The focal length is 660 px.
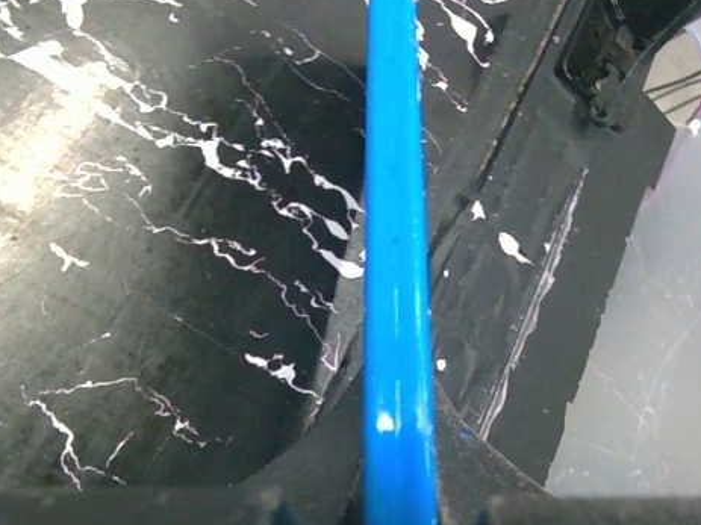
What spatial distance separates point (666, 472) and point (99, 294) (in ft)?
1.221

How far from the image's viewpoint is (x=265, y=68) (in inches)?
13.53

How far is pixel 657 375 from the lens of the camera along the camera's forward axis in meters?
0.433

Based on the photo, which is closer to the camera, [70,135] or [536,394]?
[70,135]

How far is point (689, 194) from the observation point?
48.5 cm

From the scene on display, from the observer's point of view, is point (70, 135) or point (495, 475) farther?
point (70, 135)

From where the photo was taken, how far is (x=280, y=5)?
1.166 feet

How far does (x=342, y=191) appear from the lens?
0.350 metres

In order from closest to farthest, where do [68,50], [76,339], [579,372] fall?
1. [76,339]
2. [68,50]
3. [579,372]

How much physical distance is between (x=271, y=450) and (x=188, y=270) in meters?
0.092

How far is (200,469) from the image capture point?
0.957 feet

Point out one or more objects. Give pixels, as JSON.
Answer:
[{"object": "whiteboard", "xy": [394, 235]}]

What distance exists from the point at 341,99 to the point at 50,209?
15.7cm

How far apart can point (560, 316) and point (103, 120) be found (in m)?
0.278

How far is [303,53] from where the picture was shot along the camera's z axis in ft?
1.166

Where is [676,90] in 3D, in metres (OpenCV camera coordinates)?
(0.256, -0.136, 0.499)

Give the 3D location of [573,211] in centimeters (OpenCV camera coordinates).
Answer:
(14.8, -3.4, 42.4)

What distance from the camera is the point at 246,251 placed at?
32.0 cm
